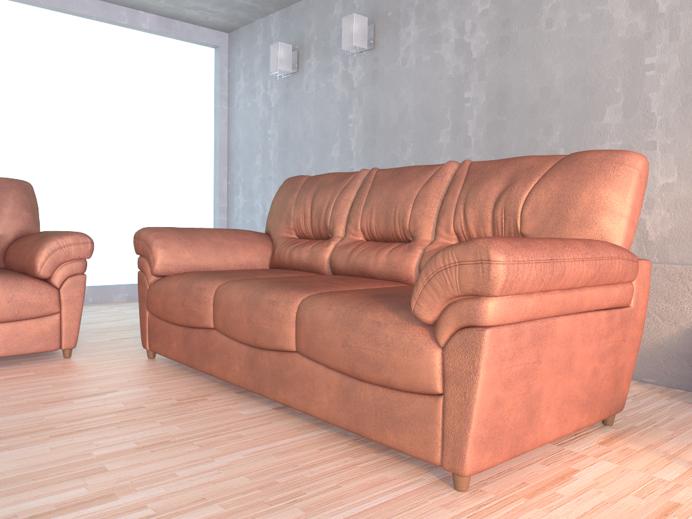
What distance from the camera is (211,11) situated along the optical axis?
506 cm

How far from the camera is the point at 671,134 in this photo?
274 cm

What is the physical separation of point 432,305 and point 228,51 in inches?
188

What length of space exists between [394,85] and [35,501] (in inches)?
131

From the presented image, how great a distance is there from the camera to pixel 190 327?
2.62 metres

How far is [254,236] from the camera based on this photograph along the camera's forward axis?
129 inches

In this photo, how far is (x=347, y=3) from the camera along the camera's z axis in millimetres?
4376

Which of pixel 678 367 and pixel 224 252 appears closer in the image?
pixel 678 367

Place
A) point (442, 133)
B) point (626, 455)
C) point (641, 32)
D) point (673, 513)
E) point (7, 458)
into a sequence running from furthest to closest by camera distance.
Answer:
1. point (442, 133)
2. point (641, 32)
3. point (626, 455)
4. point (7, 458)
5. point (673, 513)

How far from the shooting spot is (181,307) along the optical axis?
260 cm

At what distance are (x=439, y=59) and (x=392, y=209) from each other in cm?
156

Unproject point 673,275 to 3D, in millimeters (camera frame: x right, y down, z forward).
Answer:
(1413, 69, 2585)

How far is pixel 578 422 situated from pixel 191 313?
156 cm

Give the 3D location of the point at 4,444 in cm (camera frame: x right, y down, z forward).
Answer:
(-103, 56, 181)

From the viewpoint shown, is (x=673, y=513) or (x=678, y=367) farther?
(x=678, y=367)

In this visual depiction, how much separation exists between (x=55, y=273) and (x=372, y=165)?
2.19 meters

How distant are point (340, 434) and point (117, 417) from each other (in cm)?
79

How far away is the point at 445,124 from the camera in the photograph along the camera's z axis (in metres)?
3.72

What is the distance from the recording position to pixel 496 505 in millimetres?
1464

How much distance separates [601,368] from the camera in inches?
74.0

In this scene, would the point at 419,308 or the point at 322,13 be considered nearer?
the point at 419,308

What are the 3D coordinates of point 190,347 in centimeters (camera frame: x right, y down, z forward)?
(-67, 38, 258)

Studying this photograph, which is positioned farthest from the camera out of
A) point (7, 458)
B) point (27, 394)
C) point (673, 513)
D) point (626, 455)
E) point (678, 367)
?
point (678, 367)
